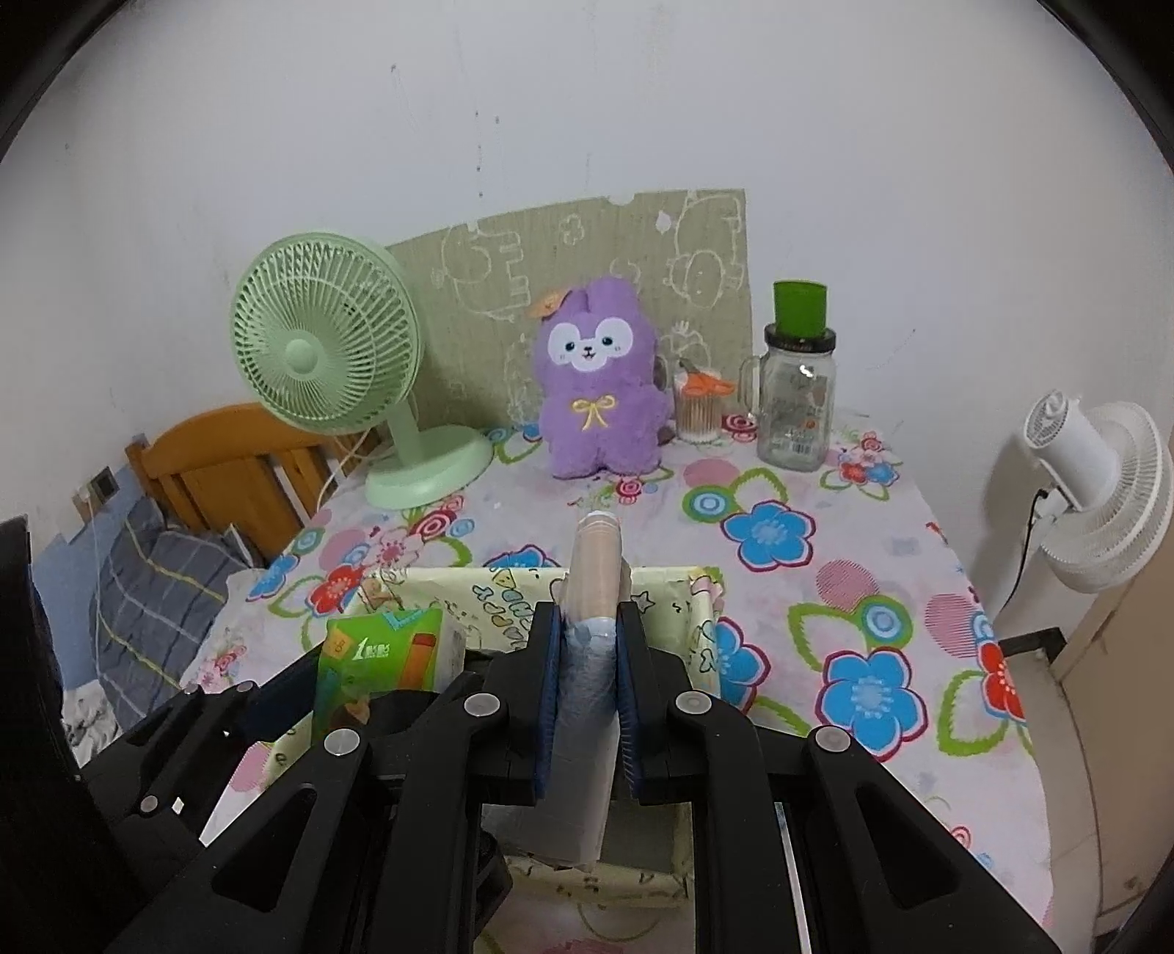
How much jaw opening does the purple plush toy require?
approximately 120 mm
distance from camera to the purple plush toy?
approximately 442 mm
